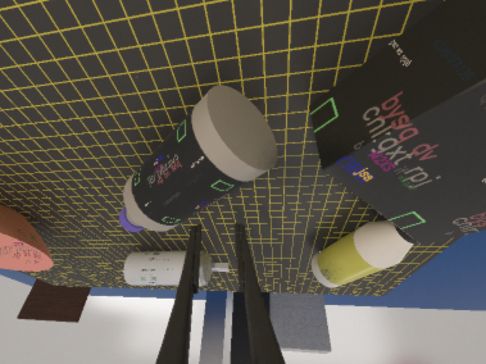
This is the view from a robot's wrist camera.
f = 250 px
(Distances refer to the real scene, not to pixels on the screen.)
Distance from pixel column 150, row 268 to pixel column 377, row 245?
12.0 inches
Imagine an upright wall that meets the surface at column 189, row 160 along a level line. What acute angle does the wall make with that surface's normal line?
40°
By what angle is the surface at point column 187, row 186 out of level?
17°
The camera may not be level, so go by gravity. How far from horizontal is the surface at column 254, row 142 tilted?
90°
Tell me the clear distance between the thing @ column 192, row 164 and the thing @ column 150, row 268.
4.9 inches
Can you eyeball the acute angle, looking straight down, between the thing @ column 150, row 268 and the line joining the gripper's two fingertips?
14°
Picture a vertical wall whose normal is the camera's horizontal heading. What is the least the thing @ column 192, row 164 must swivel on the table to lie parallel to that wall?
46°
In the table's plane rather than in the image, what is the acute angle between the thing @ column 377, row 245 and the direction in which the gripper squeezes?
74°
